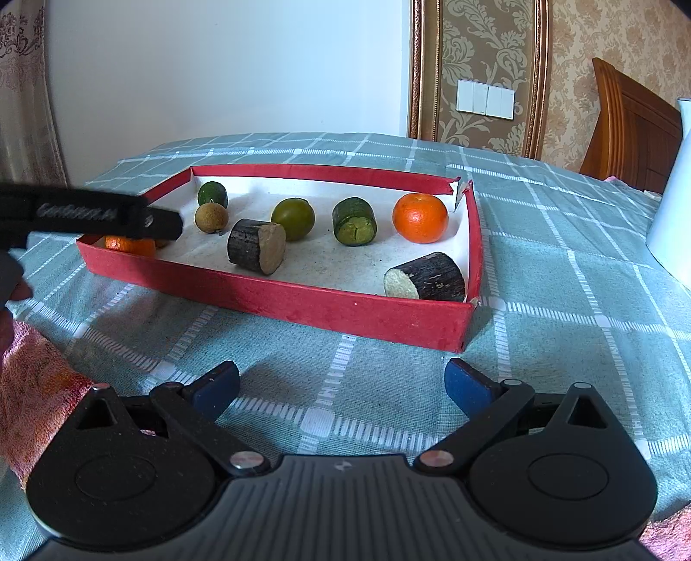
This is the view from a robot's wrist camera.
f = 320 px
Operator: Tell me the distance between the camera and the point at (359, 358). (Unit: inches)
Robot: I'd estimate 6.6 inches.
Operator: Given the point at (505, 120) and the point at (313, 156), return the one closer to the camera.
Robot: Should be the point at (313, 156).
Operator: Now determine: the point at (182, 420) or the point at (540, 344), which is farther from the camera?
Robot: It's the point at (540, 344).
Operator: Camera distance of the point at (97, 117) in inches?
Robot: The camera is 29.5 inches from the point at (97, 117).
